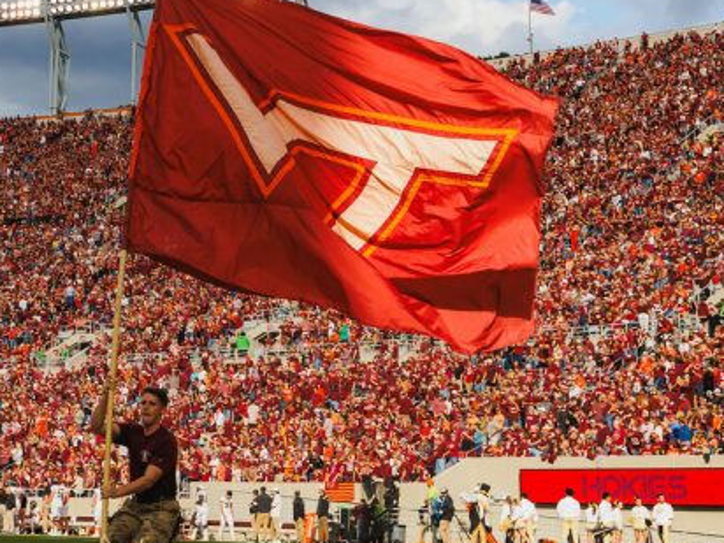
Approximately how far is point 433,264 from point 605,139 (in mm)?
34596

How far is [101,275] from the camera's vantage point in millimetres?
50899

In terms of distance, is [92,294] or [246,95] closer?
[246,95]

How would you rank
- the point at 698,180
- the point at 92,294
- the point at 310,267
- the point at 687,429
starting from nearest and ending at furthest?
the point at 310,267 < the point at 687,429 < the point at 698,180 < the point at 92,294

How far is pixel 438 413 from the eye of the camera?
118ft

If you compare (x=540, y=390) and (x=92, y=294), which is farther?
(x=92, y=294)

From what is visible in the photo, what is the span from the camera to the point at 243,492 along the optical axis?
36616mm

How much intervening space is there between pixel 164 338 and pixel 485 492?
643 inches

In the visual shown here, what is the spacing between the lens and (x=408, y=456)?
35022 mm

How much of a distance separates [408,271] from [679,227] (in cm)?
2873

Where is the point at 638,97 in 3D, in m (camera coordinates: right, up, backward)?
(9.17, 5.79, -47.39)

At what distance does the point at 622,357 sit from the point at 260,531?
9.83 metres

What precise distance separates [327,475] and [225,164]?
25.1 metres

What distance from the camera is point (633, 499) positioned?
3127 cm

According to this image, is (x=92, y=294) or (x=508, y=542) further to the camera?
(x=92, y=294)

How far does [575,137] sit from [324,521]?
18.6 metres

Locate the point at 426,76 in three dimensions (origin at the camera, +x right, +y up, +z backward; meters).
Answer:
(0.56, 1.72, -12.37)

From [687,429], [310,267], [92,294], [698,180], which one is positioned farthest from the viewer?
[92,294]

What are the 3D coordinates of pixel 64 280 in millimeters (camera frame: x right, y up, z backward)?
(-11010, -331, -51062)

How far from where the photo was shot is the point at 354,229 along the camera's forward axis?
11.8m

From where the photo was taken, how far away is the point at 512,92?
12514 millimetres

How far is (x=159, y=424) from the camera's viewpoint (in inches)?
399

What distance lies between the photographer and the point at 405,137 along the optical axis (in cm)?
1223
